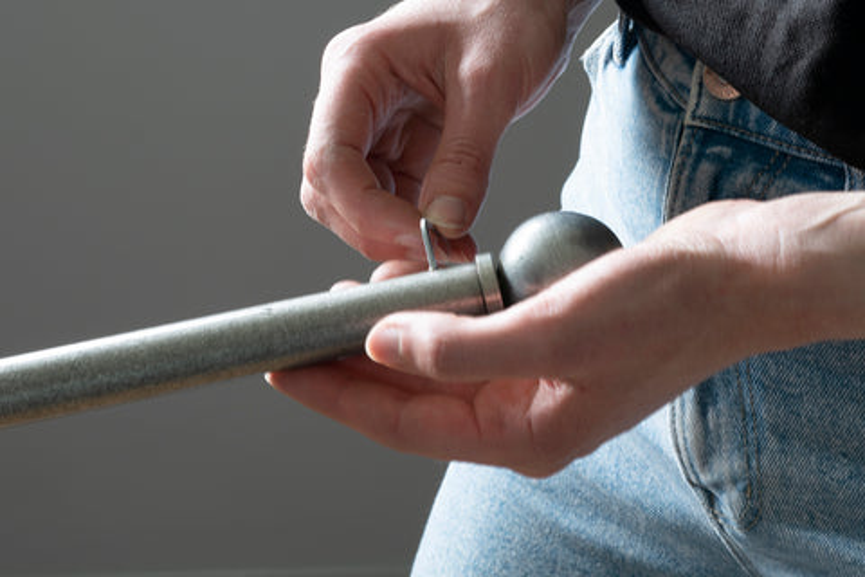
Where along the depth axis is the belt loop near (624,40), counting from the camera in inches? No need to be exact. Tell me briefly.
Approximately 27 in.
